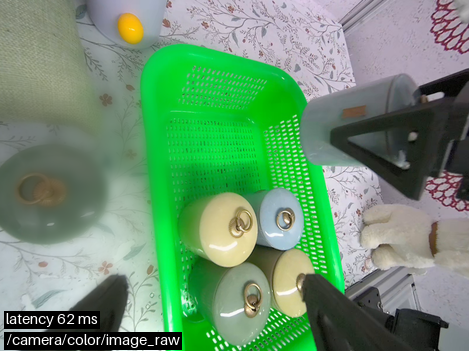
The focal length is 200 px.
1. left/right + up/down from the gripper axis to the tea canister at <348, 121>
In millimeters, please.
118 millimeters to the right; 46 millimeters up.
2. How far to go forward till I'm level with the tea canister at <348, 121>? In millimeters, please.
121 millimeters.
